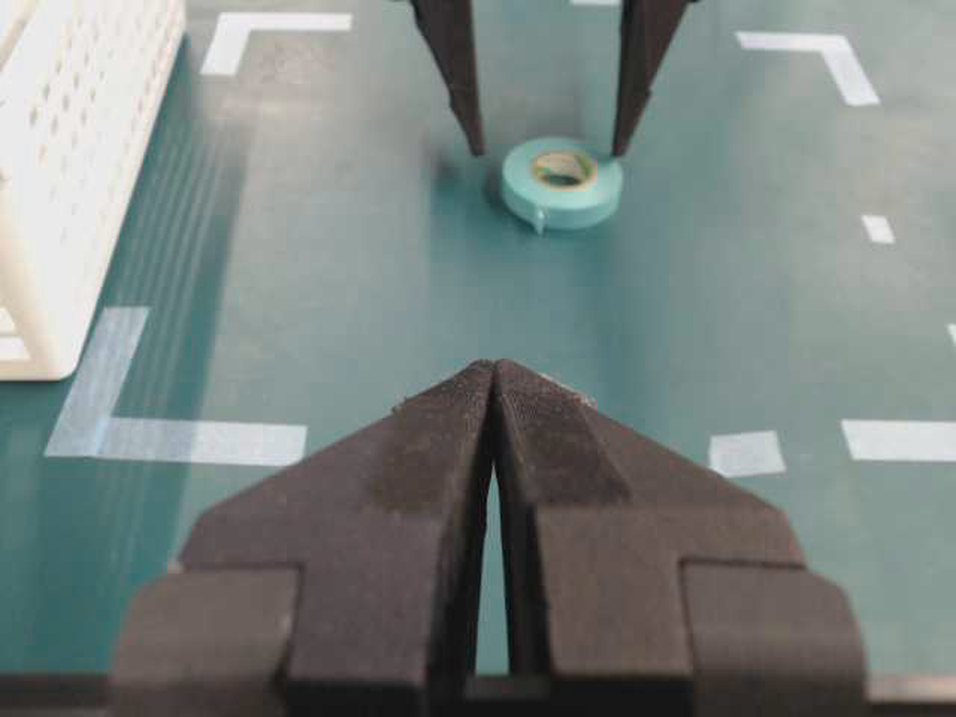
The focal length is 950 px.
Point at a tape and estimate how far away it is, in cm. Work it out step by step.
Pixel: (559, 187)
Edge pixels: (504, 185), (622, 185)
Size in pixels = 622 − 504 = 118 px
True size ≈ 5.2 cm
Depth = focal length × true size / size in pixels = 950 × 5.2 / 118 = 41.9 cm
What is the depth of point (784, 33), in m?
0.529
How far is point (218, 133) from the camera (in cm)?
43.8
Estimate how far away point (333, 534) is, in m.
0.076
